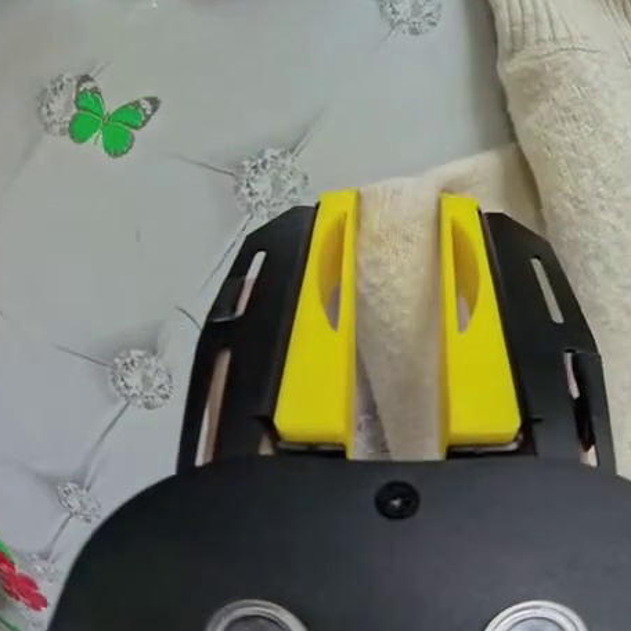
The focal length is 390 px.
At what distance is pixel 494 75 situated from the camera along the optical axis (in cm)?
17.0

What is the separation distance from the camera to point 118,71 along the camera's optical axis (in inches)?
6.64

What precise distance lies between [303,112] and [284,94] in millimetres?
14

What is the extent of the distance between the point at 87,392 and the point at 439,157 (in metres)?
0.236

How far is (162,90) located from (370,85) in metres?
0.109

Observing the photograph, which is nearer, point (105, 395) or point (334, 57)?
point (334, 57)

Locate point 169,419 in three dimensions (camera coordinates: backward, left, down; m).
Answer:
(-0.218, 0.082, 0.061)

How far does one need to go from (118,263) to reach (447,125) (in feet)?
0.618

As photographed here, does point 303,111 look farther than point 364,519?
Yes

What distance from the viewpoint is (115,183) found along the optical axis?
0.184 meters

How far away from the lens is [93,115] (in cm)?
17.5

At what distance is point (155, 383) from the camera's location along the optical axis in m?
0.212

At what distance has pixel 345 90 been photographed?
17.3 cm

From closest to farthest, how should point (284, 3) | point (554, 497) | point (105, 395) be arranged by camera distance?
point (554, 497)
point (284, 3)
point (105, 395)

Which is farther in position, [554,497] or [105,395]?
[105,395]

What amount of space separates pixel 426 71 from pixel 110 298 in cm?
20.8

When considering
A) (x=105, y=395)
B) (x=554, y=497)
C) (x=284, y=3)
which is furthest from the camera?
(x=105, y=395)

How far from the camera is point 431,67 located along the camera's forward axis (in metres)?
0.169

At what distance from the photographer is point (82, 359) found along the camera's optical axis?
20.7 centimetres

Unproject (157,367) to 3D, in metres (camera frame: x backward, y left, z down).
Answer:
(-0.209, 0.085, 0.031)

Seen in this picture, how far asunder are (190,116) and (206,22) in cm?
5.2

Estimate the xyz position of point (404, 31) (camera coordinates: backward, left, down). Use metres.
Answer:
(-0.164, -0.042, -0.148)

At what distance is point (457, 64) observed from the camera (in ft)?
0.553
